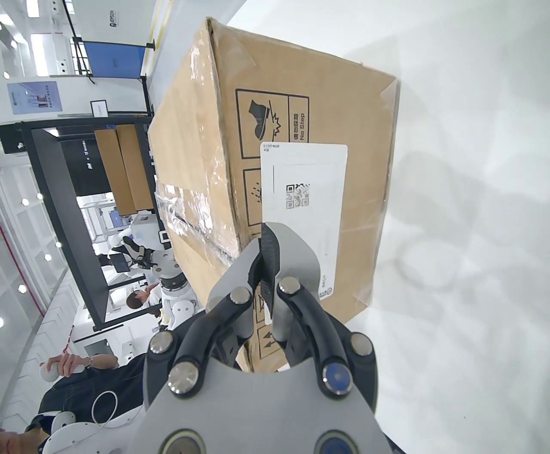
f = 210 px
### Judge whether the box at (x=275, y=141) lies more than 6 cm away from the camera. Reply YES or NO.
YES

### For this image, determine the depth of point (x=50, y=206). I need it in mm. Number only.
614

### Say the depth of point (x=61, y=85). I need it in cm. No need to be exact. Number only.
232

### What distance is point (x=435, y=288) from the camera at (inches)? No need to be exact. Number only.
7

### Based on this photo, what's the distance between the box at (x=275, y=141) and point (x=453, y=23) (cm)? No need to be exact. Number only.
16

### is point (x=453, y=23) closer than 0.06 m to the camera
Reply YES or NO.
NO

